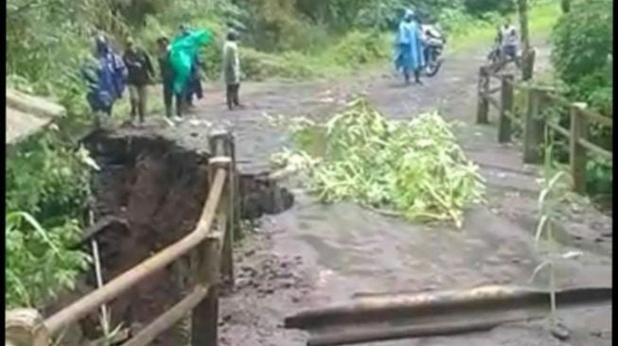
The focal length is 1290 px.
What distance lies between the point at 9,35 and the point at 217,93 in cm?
1207

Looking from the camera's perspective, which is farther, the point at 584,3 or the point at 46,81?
the point at 584,3

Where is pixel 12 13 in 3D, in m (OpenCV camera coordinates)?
(-1.80, -0.97, 7.87)

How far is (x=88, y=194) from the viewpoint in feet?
35.5

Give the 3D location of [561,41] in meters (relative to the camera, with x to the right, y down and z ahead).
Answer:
(2.57, -1.34, 13.16)

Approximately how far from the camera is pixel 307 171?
11.1 m

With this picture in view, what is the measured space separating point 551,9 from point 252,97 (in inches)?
580

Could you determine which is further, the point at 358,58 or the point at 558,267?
the point at 358,58

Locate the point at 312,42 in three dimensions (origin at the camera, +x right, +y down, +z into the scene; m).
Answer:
(0.07, -2.59, 25.58)

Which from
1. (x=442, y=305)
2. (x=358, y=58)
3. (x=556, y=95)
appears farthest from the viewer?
(x=358, y=58)

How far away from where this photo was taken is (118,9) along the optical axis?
16969mm

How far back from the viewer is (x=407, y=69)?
70.5ft

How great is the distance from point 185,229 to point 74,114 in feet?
5.05

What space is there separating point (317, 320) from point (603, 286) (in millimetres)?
1668

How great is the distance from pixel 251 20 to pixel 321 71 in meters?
2.46

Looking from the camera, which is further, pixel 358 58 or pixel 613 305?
pixel 358 58

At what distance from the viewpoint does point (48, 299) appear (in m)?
6.71

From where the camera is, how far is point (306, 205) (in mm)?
9891

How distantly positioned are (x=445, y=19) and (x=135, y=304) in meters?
21.7

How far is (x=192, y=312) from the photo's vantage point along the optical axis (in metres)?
5.87

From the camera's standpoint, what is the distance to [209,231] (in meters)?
5.77

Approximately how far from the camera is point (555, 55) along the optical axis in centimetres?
1363

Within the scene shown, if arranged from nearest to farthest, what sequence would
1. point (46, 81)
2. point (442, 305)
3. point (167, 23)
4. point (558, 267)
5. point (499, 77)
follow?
1. point (442, 305)
2. point (558, 267)
3. point (46, 81)
4. point (499, 77)
5. point (167, 23)
